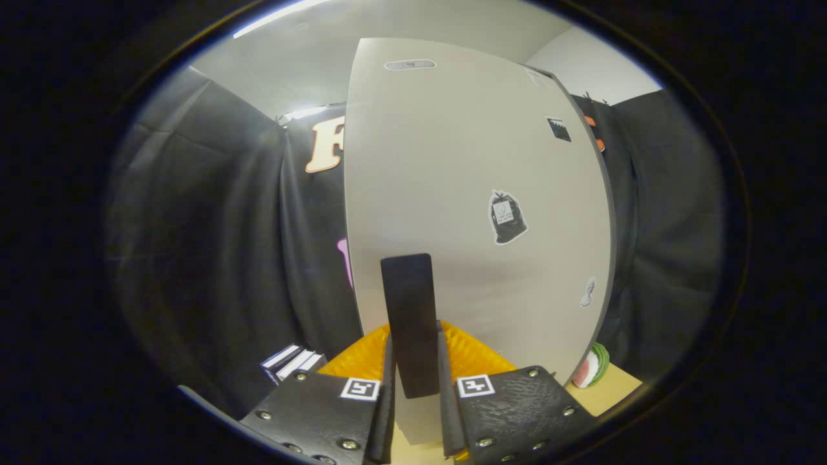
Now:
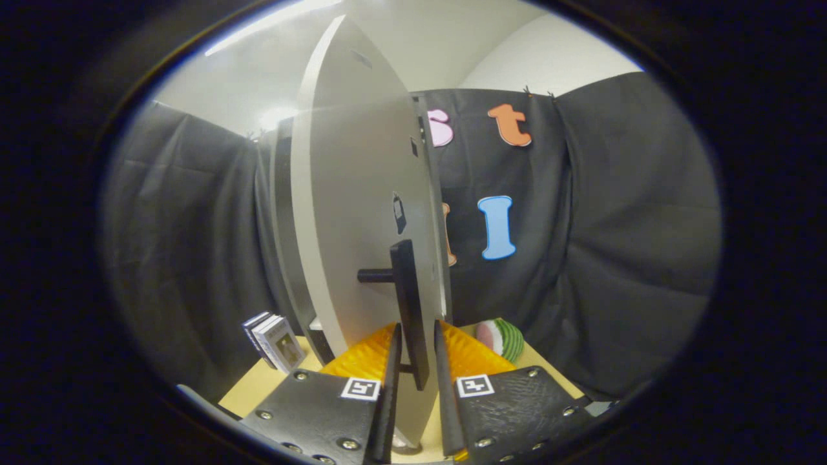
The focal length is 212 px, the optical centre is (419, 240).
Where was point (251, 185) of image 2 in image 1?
[275, 175]
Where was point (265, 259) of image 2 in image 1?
[291, 268]
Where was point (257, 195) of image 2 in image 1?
[283, 188]
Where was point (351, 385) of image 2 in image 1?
on the gripper
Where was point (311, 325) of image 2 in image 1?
hidden
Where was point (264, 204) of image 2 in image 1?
[294, 198]
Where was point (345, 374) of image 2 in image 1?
on the gripper
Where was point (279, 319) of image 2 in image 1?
[315, 357]
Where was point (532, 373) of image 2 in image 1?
on the gripper
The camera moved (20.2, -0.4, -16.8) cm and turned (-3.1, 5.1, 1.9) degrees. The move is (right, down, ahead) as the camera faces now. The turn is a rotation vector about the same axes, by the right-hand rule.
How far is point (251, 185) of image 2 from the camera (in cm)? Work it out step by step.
Same point in image 1: (275, 175)
Lens distortion: too large to triangulate
Depth ≈ 80.1 cm
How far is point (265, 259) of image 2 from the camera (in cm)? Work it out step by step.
Same point in image 1: (291, 268)
Lens distortion: too large to triangulate
Depth ≈ 85.6 cm
